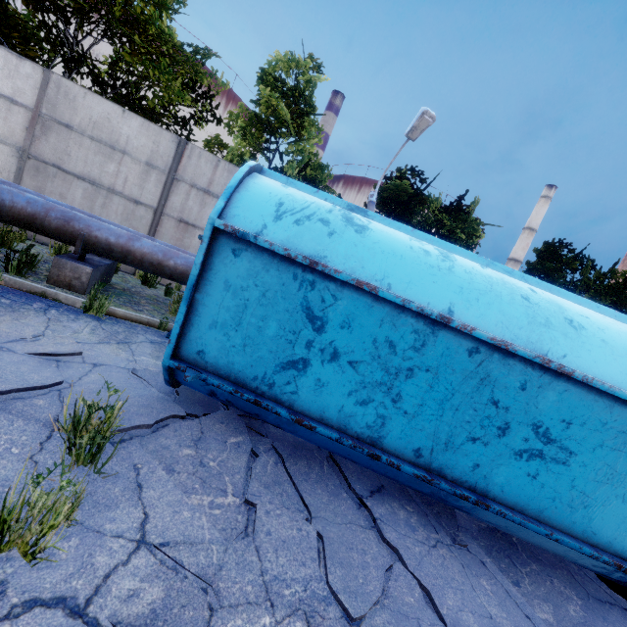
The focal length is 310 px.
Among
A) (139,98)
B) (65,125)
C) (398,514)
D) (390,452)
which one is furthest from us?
(139,98)

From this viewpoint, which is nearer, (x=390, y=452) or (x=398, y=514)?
(x=390, y=452)

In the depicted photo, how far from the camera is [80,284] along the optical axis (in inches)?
215

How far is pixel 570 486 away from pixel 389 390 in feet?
5.63

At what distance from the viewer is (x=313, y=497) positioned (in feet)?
9.42

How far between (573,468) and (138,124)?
9.89m

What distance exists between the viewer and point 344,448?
2.97 metres

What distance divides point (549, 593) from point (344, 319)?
3186 millimetres

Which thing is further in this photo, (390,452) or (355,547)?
(390,452)

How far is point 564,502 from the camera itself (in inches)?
106

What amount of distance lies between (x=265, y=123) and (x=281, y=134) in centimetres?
123

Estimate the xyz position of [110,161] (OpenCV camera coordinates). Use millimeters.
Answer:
(-4881, -3658, 7527)

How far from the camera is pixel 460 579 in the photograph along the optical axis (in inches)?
104

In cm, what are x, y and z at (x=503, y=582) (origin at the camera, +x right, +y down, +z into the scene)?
(173, 246, 287)

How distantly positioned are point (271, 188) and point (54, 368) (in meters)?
2.84

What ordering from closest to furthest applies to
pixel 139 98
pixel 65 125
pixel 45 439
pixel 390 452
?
pixel 45 439 < pixel 390 452 < pixel 65 125 < pixel 139 98

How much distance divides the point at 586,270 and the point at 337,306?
70.6 feet

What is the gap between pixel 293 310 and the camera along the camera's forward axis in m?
2.72

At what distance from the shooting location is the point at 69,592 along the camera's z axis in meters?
1.55

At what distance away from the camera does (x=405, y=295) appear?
8.50 feet

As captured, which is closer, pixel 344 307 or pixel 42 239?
pixel 344 307

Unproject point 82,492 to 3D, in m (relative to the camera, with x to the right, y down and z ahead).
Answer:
(-1.40, 1.08, 1.90)

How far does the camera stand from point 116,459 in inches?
93.8
